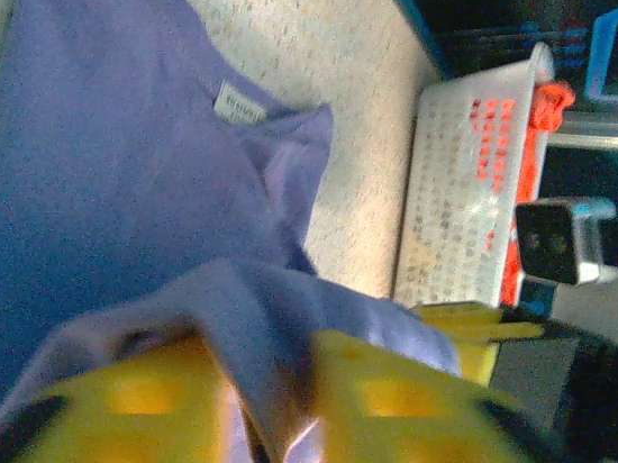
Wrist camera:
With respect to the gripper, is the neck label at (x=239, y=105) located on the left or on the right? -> left
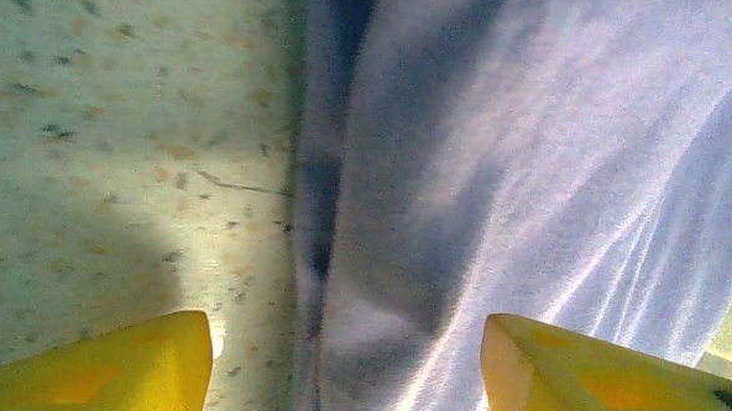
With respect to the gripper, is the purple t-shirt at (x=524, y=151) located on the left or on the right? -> right
